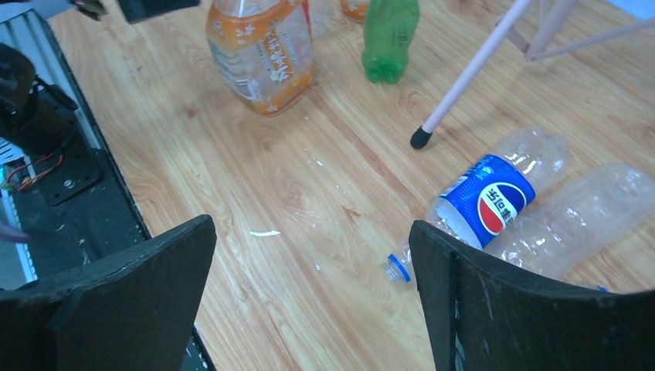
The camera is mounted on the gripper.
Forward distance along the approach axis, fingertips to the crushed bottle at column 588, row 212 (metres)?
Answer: 0.093 metres more.
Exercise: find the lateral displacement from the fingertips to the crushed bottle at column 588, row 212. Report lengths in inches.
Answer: About 9.8 inches right, I think.
